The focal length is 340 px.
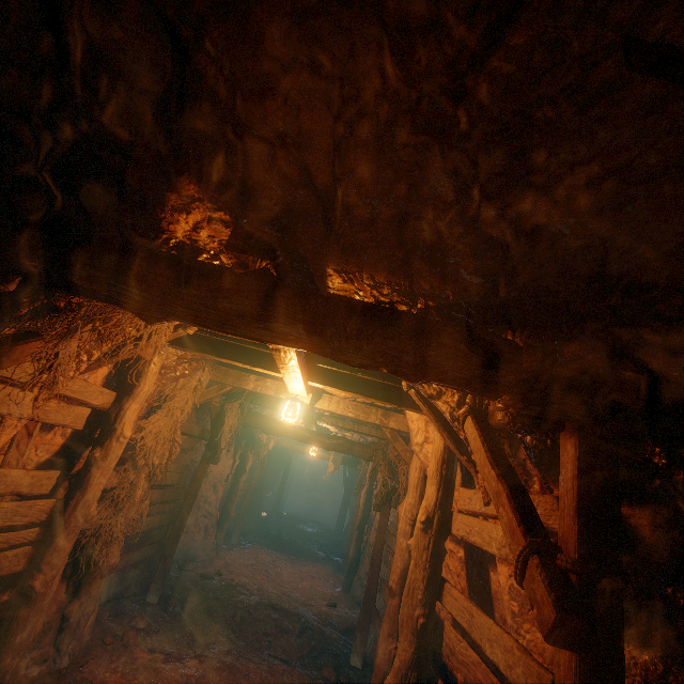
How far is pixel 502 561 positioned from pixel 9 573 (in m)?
4.93

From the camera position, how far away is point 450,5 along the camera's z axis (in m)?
1.10

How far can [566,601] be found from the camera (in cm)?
153

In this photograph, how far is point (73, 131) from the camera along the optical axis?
1971 mm

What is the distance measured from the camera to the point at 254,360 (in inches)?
174

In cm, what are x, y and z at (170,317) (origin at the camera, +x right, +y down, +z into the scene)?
(-98, -14, 196)

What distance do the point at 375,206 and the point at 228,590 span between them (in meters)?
9.20

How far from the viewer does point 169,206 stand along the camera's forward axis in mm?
2375

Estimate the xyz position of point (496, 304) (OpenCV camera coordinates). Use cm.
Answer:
(106, -26, 235)

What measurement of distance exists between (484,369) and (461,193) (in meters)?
0.89

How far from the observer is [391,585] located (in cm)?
471

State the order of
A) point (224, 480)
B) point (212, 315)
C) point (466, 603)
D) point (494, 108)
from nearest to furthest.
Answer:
1. point (494, 108)
2. point (212, 315)
3. point (466, 603)
4. point (224, 480)

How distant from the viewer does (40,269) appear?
190 centimetres

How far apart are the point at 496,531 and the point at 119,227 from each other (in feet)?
12.9

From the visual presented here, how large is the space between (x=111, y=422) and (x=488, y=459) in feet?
14.3

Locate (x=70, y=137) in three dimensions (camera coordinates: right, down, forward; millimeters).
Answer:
(-1595, -1200, 2006)

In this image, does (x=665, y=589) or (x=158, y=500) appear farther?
(x=158, y=500)

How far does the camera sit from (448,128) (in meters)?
1.45

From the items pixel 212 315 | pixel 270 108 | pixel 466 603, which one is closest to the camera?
pixel 270 108

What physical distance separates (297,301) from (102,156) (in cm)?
156

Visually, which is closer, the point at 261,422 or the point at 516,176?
the point at 516,176

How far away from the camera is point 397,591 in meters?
4.66

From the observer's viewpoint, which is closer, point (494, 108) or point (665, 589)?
point (494, 108)
